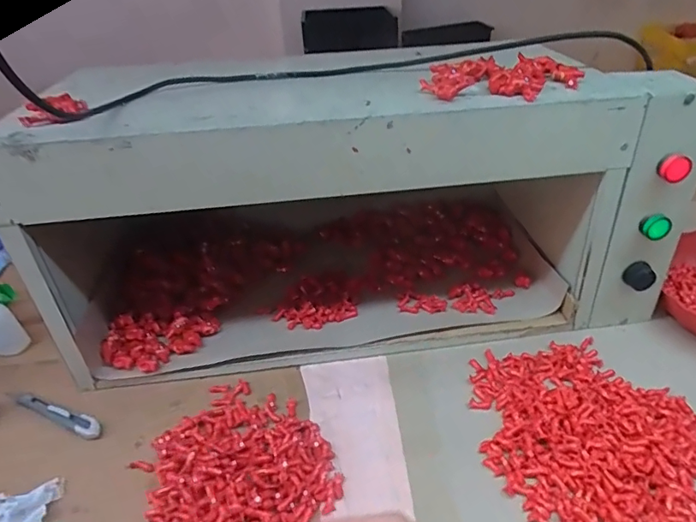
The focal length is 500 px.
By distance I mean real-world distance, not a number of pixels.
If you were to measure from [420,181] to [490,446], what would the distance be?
0.259 metres

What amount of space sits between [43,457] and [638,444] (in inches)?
22.82

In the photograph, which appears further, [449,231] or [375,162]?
[449,231]

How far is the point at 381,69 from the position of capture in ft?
1.757

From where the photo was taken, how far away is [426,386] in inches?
21.64

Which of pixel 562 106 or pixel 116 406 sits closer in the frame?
pixel 562 106

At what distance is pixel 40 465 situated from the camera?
1.723ft

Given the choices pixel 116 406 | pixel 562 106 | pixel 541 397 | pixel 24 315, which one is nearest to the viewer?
pixel 562 106

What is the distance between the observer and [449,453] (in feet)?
1.567

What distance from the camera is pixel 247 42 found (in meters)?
0.610

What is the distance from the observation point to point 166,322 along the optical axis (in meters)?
0.634

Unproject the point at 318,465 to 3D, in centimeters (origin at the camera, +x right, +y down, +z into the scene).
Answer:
(-2.6, 19.0, 46.8)

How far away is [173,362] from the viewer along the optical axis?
0.589 metres

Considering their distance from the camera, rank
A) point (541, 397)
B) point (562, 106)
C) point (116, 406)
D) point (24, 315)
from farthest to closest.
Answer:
point (24, 315)
point (116, 406)
point (541, 397)
point (562, 106)

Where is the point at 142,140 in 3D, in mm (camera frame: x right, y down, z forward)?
(-176, -103, 444)

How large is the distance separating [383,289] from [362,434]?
21.3cm

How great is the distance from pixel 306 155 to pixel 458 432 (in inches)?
12.04

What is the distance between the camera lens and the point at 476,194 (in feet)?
2.808

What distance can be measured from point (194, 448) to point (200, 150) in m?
0.278

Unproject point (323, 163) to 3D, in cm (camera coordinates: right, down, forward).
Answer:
(-2.2, -8.8, 45.5)

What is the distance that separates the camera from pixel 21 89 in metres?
0.350

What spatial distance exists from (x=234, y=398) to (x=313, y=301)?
164mm

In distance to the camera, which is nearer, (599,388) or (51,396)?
(599,388)
